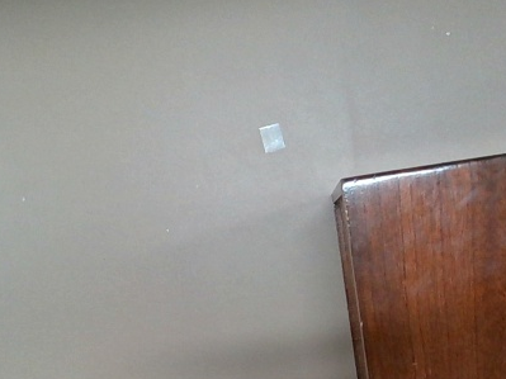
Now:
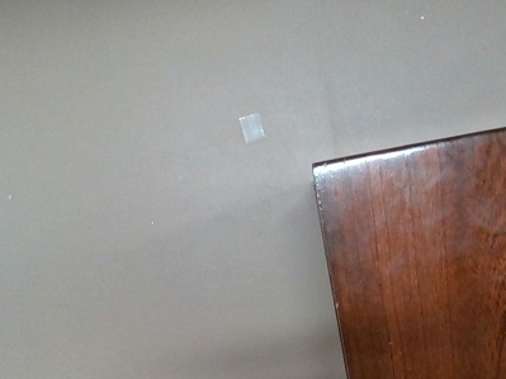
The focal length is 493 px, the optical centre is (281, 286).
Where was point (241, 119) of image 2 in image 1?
[261, 129]
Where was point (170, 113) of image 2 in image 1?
[190, 120]
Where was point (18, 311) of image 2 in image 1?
[27, 315]
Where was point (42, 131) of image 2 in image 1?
[59, 133]
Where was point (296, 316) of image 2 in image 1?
[310, 329]
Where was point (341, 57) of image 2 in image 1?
[365, 70]
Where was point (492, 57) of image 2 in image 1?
out of view
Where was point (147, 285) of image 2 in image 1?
[160, 293]
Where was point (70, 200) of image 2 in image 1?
[84, 205]
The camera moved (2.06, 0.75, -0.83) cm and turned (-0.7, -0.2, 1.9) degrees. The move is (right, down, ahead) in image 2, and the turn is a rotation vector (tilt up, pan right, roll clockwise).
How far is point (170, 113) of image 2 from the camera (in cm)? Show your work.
In image 1: (190, 120)
Lens distortion: small
Without the rotation = (190, 120) rotated by (0.7, 0.2, -1.9) degrees = (186, 116)
Shift in x = 186 - 170 = 16 px
Pixels from centre = 186 - 281 = -95 px
Depth = (focal length * move right - pixels from centre * move ahead) / shift = (493 * 2.06 - (-95) * (-0.83)) / 16 = (1015.58 - 78.85) / 16 = 936.73 / 16 = 58.5 cm
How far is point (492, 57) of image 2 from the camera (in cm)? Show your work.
In image 1: out of view, so can't triangulate
Depth by eye ~ 55.3 cm
